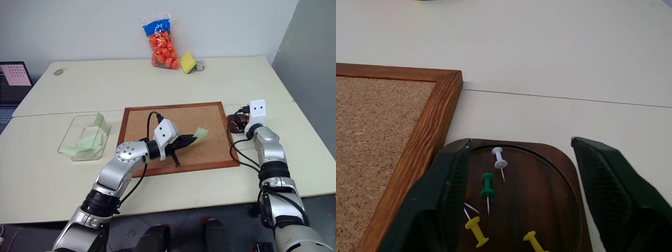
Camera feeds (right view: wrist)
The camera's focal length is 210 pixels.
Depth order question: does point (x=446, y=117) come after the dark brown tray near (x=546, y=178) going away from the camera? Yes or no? yes
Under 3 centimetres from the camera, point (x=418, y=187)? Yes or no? no
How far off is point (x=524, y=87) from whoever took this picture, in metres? Maybe 0.205 metres.
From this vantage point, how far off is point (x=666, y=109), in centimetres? I'd estimate 18.6 centimetres.
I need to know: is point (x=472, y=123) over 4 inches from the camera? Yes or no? yes
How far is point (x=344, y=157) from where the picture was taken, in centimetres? 13.0 centimetres.
